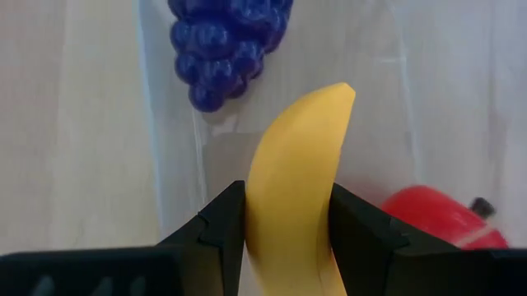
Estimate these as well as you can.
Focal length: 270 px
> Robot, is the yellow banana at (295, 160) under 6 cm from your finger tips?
Yep.
